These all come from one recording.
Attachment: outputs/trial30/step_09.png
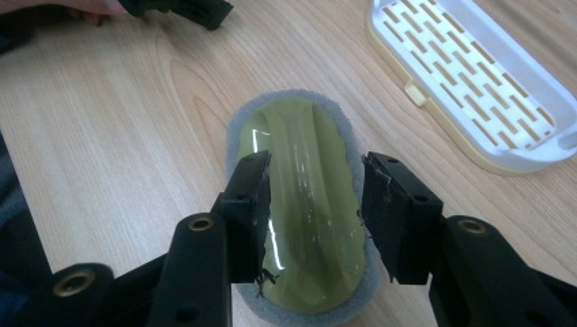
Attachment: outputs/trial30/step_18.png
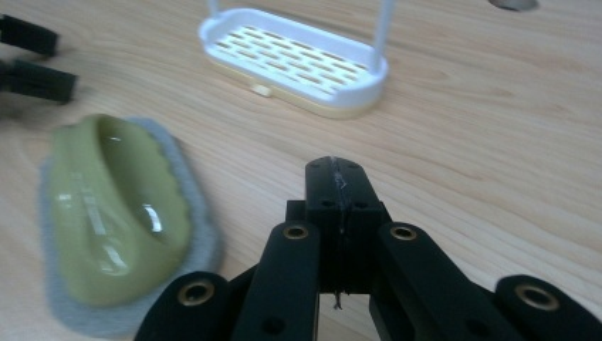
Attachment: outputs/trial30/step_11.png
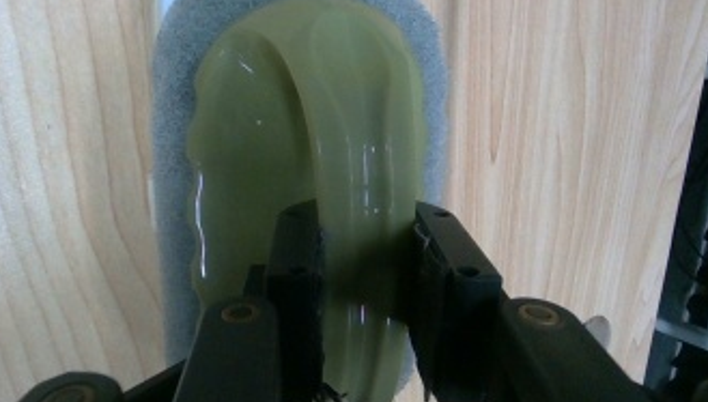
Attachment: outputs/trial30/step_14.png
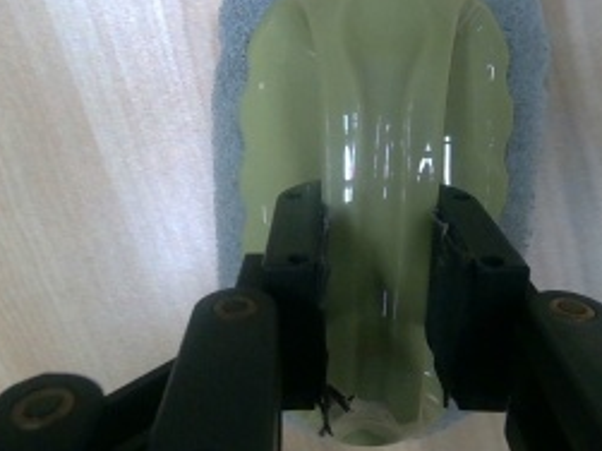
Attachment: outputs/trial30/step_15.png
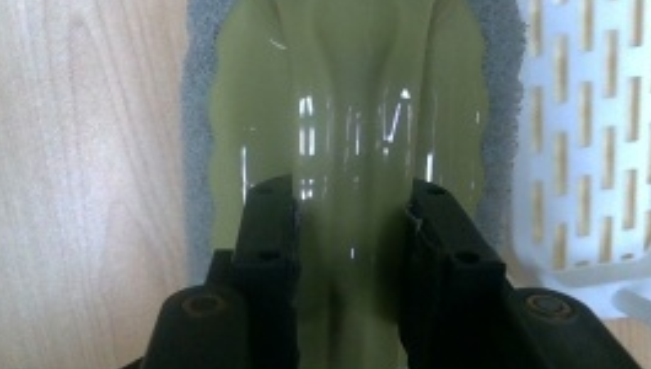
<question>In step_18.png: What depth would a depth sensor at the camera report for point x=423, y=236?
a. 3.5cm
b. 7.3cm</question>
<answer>b</answer>
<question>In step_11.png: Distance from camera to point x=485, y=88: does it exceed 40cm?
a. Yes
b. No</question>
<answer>b</answer>
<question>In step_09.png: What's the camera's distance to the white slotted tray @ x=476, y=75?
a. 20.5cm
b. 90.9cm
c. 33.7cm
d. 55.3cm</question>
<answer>a</answer>
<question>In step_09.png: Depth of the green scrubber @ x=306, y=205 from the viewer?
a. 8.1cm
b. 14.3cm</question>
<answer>b</answer>
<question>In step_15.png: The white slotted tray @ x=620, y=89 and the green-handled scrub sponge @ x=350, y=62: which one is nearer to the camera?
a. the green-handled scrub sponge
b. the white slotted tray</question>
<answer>a</answer>
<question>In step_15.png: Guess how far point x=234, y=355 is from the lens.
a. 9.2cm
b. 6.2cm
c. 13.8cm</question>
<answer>b</answer>
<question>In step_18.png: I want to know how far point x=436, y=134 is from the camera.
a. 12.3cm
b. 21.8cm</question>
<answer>b</answer>
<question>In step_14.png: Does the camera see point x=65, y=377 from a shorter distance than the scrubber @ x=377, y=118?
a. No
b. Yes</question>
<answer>b</answer>
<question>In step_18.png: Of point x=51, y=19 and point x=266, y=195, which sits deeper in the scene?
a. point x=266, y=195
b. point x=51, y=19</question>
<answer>b</answer>
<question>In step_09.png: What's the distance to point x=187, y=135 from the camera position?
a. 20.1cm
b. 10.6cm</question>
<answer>a</answer>
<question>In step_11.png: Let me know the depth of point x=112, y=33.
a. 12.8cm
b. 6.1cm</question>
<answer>a</answer>
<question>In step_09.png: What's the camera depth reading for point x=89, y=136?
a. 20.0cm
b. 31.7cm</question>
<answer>a</answer>
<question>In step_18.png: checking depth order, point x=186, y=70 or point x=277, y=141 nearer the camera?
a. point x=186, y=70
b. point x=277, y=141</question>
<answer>b</answer>
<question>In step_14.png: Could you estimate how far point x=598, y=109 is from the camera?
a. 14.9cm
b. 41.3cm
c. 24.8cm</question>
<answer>a</answer>
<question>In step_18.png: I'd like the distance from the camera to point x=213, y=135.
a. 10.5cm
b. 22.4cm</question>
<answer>b</answer>
